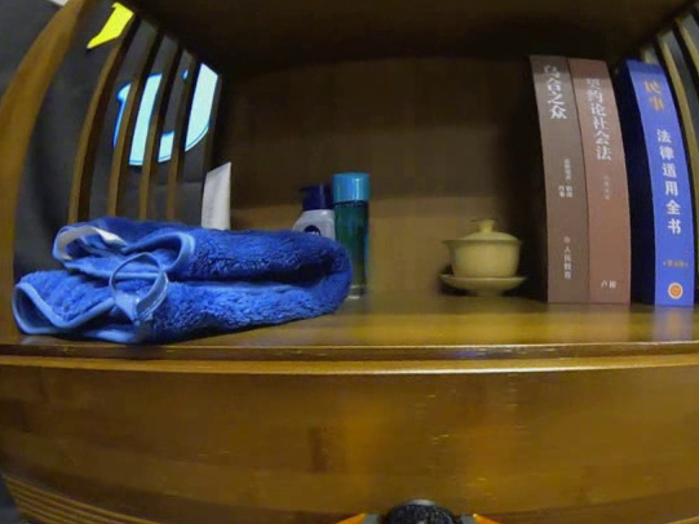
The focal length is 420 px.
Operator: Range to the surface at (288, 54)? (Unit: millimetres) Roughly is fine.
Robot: about 488 mm
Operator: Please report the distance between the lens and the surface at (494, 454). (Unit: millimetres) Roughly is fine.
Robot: about 118 mm
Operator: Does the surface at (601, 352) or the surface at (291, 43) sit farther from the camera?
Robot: the surface at (291, 43)
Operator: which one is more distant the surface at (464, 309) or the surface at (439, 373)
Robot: the surface at (464, 309)
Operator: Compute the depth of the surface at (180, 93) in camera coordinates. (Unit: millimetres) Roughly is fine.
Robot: about 432 mm
